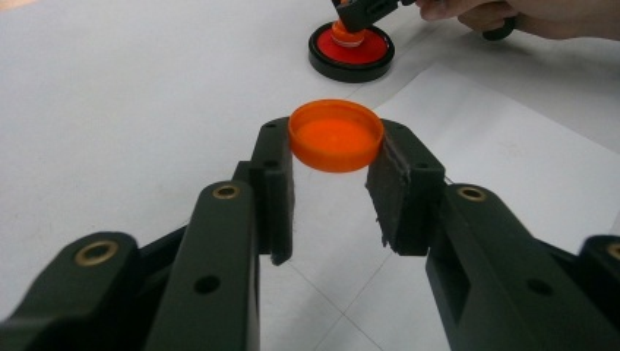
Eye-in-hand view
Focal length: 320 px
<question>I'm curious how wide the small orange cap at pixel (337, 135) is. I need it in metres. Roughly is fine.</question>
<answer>Roughly 0.03 m</answer>
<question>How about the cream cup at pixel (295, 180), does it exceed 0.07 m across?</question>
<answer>I'd need a view that shows the cream cup, and this one doesn't.</answer>
